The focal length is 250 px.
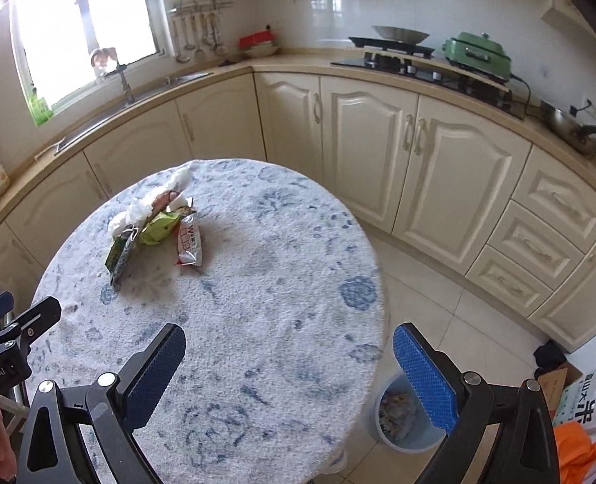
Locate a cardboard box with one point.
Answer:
(555, 387)

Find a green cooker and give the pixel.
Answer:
(477, 52)

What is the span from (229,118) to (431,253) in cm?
111.2

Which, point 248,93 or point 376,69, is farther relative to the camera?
point 248,93

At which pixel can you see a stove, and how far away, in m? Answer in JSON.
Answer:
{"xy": [399, 52], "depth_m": 0.682}

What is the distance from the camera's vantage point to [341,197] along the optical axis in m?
1.201

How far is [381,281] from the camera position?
25.1 cm

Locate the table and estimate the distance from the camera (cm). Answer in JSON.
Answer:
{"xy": [272, 311], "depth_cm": 23.5}

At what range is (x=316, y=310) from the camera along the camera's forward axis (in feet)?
0.762

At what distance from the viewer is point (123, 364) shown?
19.5 cm

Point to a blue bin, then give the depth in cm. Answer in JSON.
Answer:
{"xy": [399, 424], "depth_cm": 62.1}

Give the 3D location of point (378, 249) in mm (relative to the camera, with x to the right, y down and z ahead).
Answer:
(381, 36, 1163)

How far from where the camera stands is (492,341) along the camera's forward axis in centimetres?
78.6

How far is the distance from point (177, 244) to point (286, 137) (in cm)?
103.1

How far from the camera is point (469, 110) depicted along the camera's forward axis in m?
0.552

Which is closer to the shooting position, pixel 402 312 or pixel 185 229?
pixel 185 229

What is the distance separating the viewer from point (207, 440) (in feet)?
0.491

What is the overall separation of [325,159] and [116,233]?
3.205ft

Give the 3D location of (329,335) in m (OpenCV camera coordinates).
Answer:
(0.029, 0.083, 0.214)

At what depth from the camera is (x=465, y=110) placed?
561mm

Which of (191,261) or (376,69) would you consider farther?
(376,69)

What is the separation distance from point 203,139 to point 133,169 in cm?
34.9

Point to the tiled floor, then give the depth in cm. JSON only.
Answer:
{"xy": [436, 295], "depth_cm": 97.2}
